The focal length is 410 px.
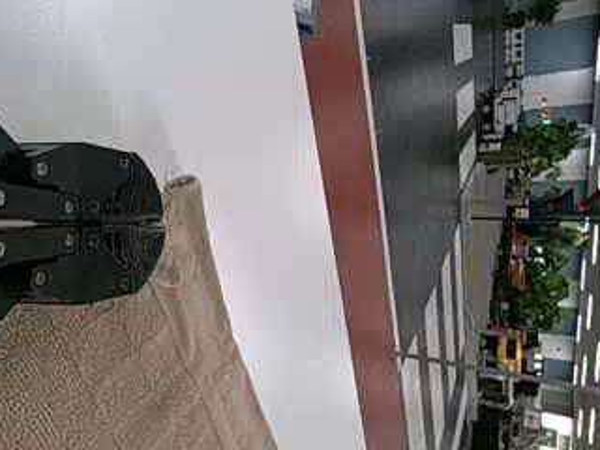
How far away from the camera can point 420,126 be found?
13.737 feet

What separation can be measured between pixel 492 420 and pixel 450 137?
532.3 cm

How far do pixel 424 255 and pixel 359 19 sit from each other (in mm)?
2587

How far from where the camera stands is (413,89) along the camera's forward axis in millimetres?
3931

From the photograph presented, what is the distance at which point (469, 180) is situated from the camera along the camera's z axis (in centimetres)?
679.0

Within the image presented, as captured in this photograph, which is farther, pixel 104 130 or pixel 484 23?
pixel 484 23

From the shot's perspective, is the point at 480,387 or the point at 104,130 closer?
the point at 104,130

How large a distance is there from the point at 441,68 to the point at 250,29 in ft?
17.430

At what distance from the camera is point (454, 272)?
581.3 centimetres

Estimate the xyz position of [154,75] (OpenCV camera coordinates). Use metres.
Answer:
(-0.090, -0.092, 0.250)

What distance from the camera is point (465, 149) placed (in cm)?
660.5

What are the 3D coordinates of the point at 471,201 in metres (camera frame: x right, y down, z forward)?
(2.883, -0.395, 6.795)

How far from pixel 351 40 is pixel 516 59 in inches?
435.24

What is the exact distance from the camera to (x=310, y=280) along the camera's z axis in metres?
0.430

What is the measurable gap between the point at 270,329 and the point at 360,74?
268.5 cm

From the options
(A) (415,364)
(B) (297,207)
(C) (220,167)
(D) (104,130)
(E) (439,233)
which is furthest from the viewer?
(E) (439,233)

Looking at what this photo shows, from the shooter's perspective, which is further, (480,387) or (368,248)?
(480,387)

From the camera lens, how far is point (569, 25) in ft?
34.933

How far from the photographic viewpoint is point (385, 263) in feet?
10.790

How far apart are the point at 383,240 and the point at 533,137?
6405 millimetres

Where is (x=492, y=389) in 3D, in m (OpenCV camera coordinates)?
(3.522, 3.006, 7.389)

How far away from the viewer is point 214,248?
300 millimetres

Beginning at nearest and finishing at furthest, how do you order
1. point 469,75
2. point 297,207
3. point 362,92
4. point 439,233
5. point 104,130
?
point 104,130 → point 297,207 → point 362,92 → point 439,233 → point 469,75
